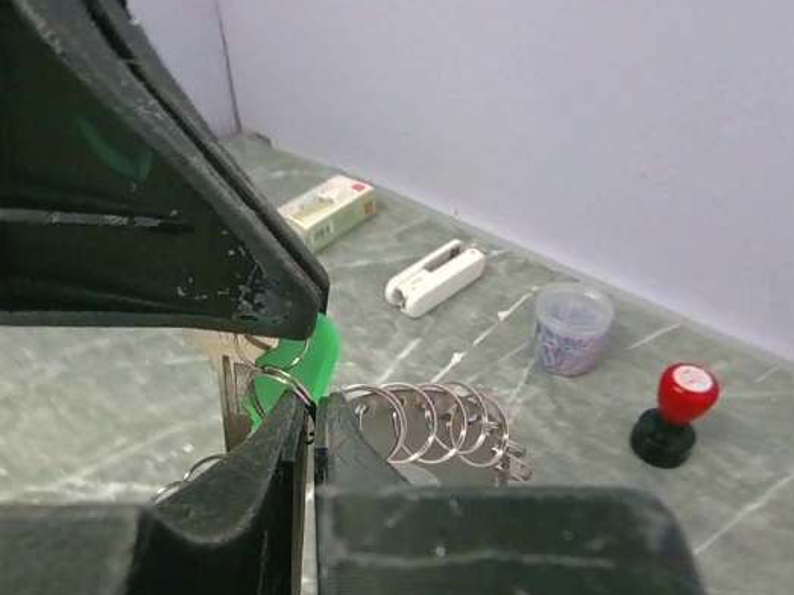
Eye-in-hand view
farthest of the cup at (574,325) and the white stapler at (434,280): The white stapler
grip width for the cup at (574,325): 56 millimetres
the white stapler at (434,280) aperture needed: 45 millimetres
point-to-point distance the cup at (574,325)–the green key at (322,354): 378 millimetres
